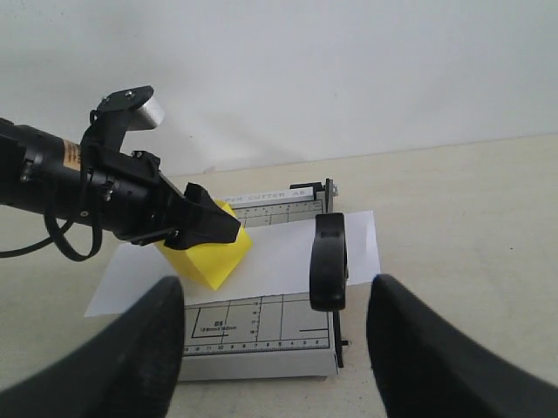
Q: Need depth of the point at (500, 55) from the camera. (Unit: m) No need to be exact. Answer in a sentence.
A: The distance from the camera to the point at (500, 55) is 0.55 m.
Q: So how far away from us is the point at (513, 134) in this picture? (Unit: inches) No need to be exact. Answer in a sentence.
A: Along the camera's viewing axis, the point at (513, 134) is 24 in out.
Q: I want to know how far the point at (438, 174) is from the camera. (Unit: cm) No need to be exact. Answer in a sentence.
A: From where the picture was taken, the point at (438, 174) is about 57 cm away.
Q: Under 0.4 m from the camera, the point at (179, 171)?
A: No.
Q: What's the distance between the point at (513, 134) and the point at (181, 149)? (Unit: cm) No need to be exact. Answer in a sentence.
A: A straight line from the point at (513, 134) to the point at (181, 149) would be 48 cm long.
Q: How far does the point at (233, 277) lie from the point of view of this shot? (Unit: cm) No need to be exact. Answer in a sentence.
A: The camera is separated from the point at (233, 277) by 42 cm.
